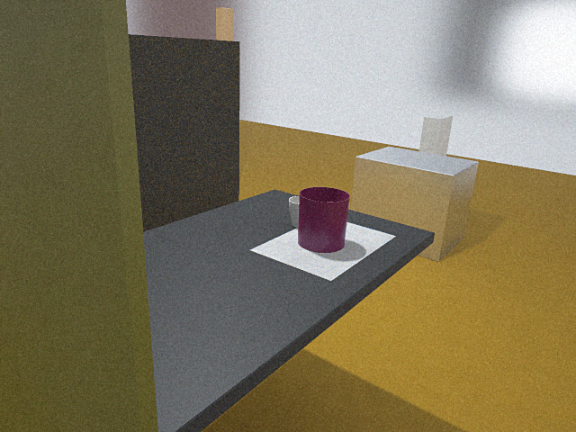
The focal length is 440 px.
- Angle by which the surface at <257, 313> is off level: 0 degrees
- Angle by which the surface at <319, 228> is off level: 89 degrees
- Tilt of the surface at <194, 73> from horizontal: 90 degrees
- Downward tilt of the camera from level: 20 degrees
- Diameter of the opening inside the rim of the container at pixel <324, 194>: 11.0 cm
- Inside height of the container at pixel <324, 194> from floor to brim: 11.6 cm
